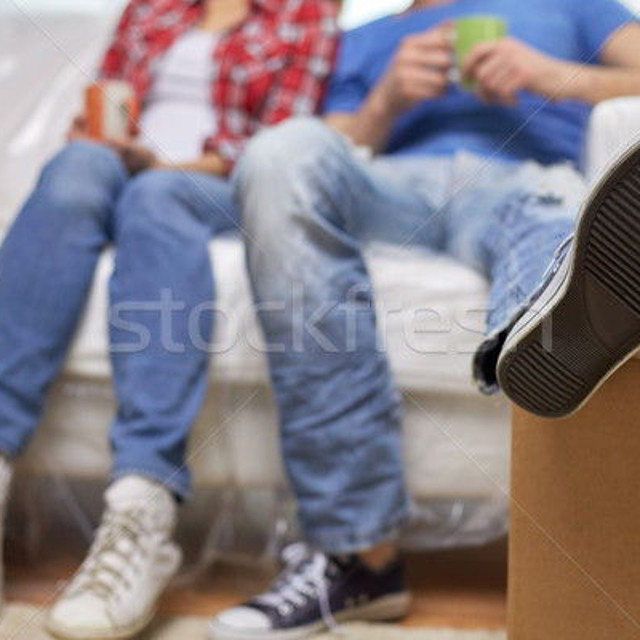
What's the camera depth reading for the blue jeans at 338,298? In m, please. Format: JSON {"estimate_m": 1.95}
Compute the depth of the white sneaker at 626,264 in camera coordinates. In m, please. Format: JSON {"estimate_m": 1.52}
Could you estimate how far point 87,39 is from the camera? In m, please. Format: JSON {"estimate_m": 2.63}
